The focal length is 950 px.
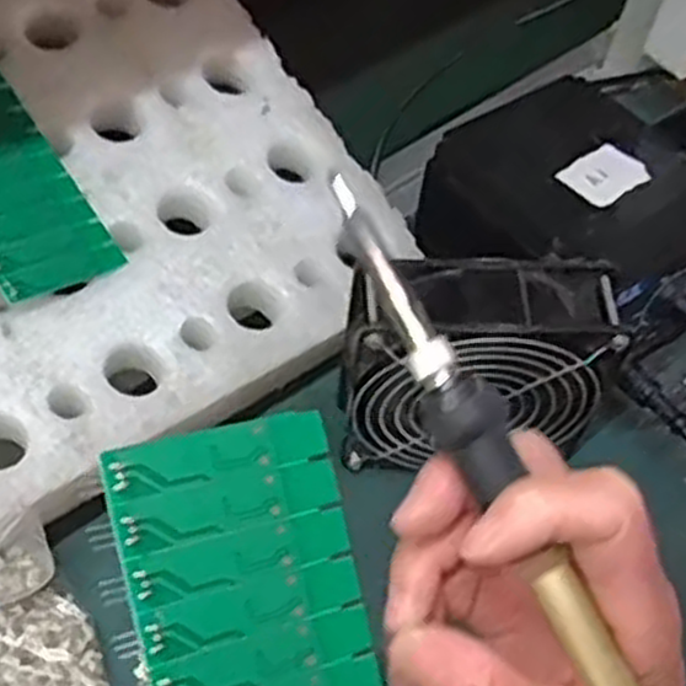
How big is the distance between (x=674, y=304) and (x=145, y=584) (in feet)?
1.15

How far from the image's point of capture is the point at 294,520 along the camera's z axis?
0.846ft

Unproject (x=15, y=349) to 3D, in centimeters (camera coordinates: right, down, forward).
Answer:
(-14.7, 0.4, 42.8)

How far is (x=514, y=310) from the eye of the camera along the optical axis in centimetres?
40.8

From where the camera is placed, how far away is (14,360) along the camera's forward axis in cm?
42.5

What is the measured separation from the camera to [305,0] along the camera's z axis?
2.913 feet

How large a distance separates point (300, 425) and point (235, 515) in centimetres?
3.2

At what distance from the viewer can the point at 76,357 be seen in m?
0.43

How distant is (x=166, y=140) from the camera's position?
0.50 meters

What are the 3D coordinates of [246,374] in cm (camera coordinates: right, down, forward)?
(-4.7, 1.6, 45.8)

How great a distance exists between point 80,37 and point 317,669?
0.39m

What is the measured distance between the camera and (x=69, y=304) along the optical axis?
44.6 centimetres

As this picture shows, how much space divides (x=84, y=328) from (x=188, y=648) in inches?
9.27

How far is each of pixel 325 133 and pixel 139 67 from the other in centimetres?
10.3

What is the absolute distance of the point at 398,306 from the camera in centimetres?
26.6

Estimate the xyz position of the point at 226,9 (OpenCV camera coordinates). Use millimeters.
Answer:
(-65, -183, 546)

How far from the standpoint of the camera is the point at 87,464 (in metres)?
0.41
